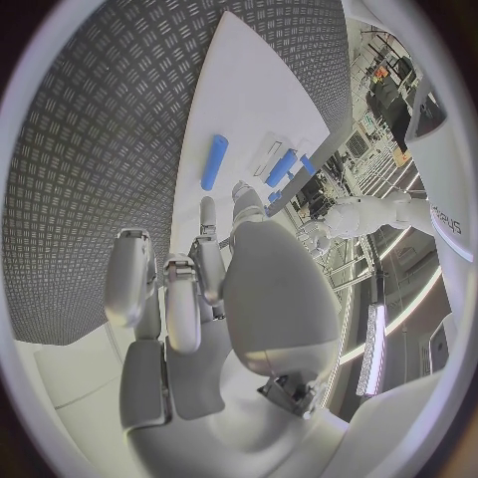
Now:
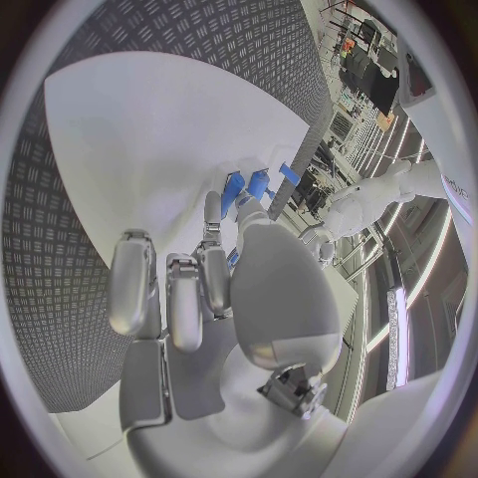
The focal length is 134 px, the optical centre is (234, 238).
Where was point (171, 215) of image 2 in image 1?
[232, 151]
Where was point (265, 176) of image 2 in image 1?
[294, 156]
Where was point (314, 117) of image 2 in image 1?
[334, 125]
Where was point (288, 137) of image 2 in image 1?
[312, 135]
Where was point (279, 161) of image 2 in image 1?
[302, 151]
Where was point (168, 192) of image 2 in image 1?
[239, 132]
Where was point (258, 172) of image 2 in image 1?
[291, 150]
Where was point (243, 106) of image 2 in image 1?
[295, 100]
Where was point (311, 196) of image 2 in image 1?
[315, 201]
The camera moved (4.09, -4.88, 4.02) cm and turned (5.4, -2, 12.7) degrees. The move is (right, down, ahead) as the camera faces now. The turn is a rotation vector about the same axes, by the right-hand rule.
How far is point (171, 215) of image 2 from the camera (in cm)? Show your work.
Same point in image 1: (232, 151)
Lens distortion: too large to triangulate
Depth by eye ~ 10.8 cm
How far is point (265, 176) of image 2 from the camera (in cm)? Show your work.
Same point in image 1: (294, 156)
Lens distortion: too large to triangulate
Depth by eye ~ 15.1 cm
